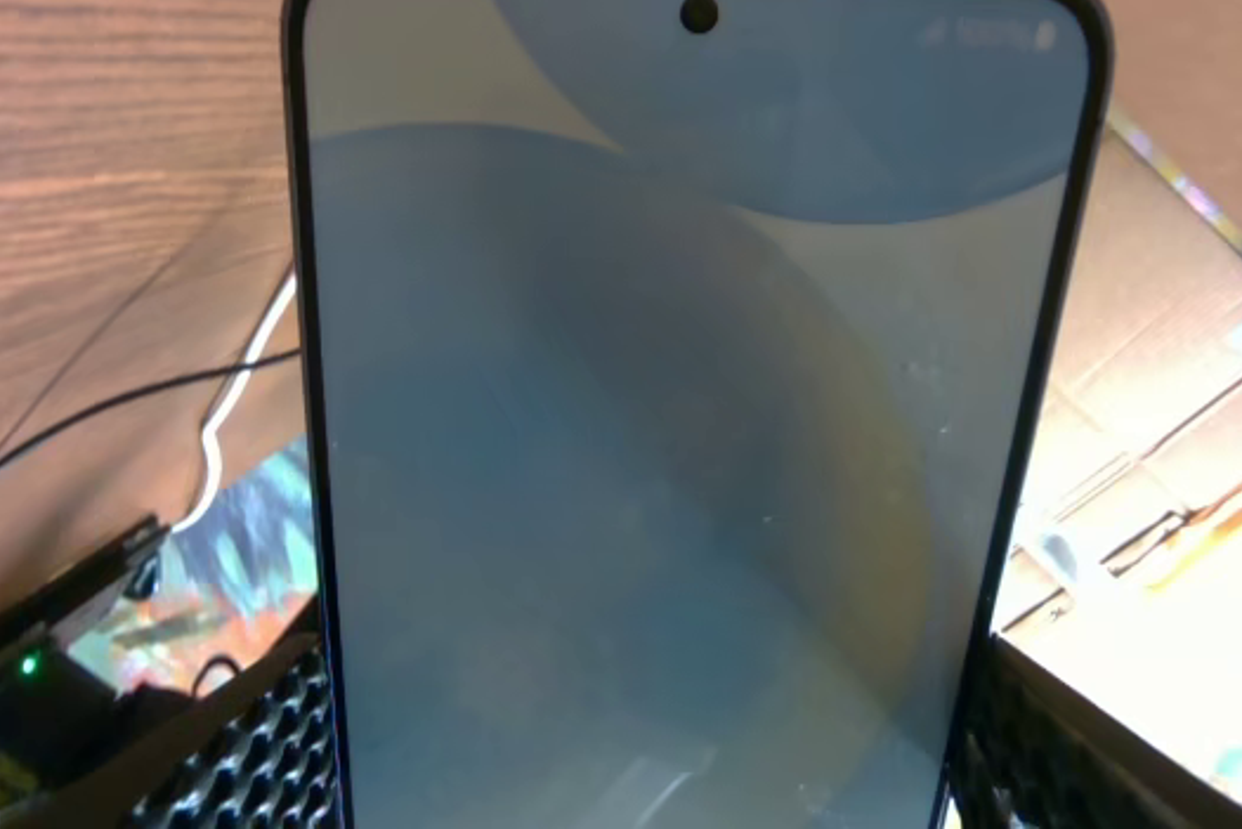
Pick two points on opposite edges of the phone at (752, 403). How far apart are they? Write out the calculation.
Real span ≈ 7.3 cm
Edge pixels: (310, 403), (1037, 403)
Span in the image = 1037 - 310 = 727 px
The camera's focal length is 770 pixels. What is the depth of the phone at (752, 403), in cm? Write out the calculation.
Depth = focal length · real span / span in the image = 770 · 7.3 / 727 = 7.7 cm
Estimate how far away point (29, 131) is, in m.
0.243
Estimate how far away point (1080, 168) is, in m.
0.068
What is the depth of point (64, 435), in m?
0.405
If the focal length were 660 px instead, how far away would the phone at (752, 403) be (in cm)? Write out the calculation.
Depth = focal length · real span / span in the image = 660 · 7.3 / 727 = 6.6 cm
